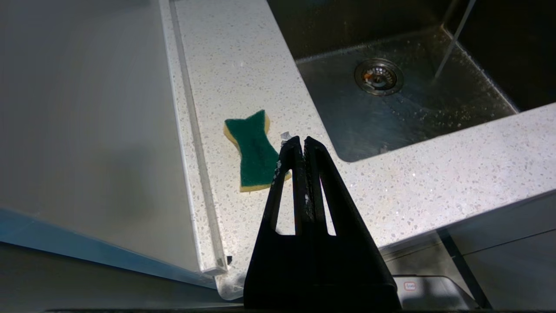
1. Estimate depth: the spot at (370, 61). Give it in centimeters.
73.6 cm
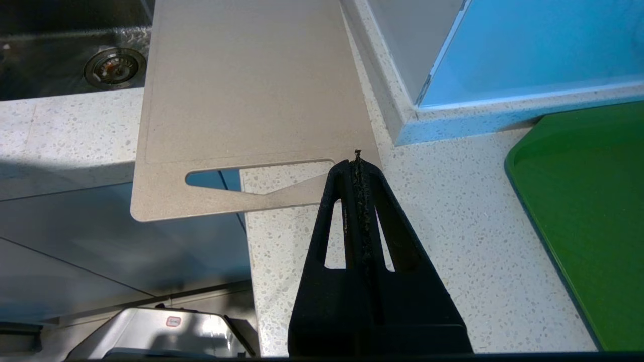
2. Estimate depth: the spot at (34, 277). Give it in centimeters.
56.0 cm
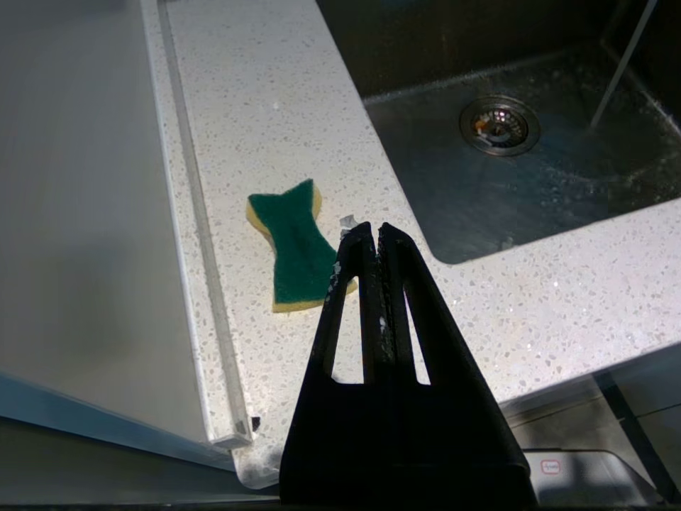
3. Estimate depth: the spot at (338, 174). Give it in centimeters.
41.8 cm
